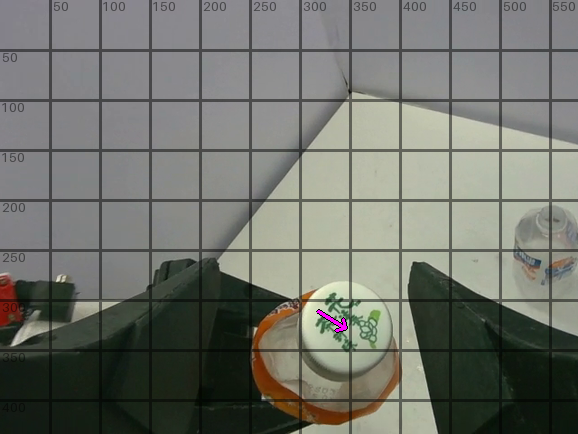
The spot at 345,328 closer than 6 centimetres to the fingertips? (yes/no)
yes
